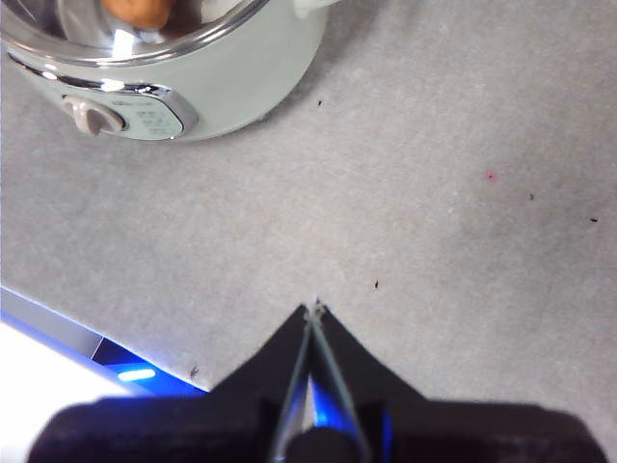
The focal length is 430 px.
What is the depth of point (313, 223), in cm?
37.3
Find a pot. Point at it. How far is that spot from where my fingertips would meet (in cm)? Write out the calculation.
Where the fingertips would meet: at (315, 314), depth: about 13.4 cm
Pot: at (192, 82), depth: about 27.7 cm
Ahead = object depth - fingertip depth = 27.7 - 13.4 = 14.3 cm
Right of the fingertips: about -7.8 cm
Down from the fingertips: about -12.0 cm
Total distance = sqrt(ahead^2 + right^2 + down^2) = sqrt(14.3^2 + (-7.8)^2 + (-12.0)^2) = 20.2 cm
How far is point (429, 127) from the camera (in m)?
0.383
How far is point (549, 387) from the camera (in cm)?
34.5
